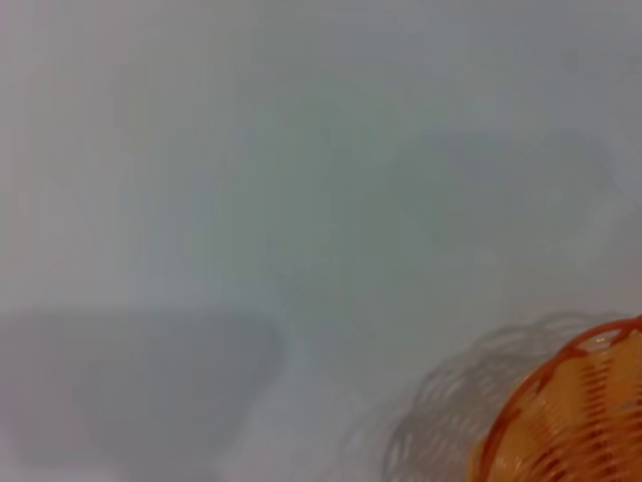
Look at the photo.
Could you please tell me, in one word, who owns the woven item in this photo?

Unknown

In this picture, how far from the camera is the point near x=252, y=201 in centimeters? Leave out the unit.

25.0

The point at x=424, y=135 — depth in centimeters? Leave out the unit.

28.2

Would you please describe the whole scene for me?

The photo shows a mostly empty, pale grey surface with some soft shadows on it. Part of an orange woven basket with a reddish-brown rim is visible in the lower right corner, and it casts a lacy shadow beside it.

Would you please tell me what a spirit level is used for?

A spirit level is used to check whether a surface is perfectly horizontal or vertical.

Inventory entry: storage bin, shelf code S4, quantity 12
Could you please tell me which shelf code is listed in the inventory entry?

The listed shelf code is S4.

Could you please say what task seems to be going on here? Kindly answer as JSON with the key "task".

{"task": "unclear from this photo"}

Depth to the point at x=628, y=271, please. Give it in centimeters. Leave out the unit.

27.6

